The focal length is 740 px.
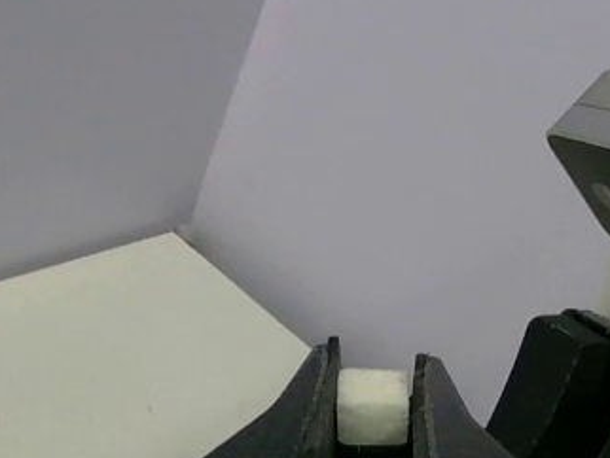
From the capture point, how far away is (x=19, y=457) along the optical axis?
61.7cm

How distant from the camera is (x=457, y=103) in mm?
724

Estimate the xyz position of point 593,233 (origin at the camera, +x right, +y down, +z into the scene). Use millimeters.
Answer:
(270, 4, 667)

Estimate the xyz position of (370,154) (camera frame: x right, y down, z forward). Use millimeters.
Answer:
(71, -79, 796)

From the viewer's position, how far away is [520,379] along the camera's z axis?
0.572ft

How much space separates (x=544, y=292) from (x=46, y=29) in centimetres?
50.0

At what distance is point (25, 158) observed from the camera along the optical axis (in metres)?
0.717

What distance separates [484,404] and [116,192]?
45.7 cm

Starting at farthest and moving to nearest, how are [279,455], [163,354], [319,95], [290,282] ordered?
[290,282] > [319,95] > [163,354] > [279,455]

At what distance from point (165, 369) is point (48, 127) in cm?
25.0

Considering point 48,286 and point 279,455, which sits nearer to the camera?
point 279,455

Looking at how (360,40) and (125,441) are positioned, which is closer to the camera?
(125,441)

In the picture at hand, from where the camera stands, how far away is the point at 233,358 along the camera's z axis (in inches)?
31.30

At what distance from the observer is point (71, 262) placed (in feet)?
2.728

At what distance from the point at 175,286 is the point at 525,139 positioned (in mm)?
419

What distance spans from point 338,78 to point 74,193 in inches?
11.56

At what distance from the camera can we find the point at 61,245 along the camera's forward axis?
82.0cm

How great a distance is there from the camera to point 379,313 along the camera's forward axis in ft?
2.726

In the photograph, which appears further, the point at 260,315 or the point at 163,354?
the point at 260,315

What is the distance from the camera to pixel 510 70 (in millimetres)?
685

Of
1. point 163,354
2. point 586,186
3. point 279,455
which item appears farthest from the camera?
point 163,354

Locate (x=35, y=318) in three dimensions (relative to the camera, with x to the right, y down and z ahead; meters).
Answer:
(-0.254, 0.087, 0.746)

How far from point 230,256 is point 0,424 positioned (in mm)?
370
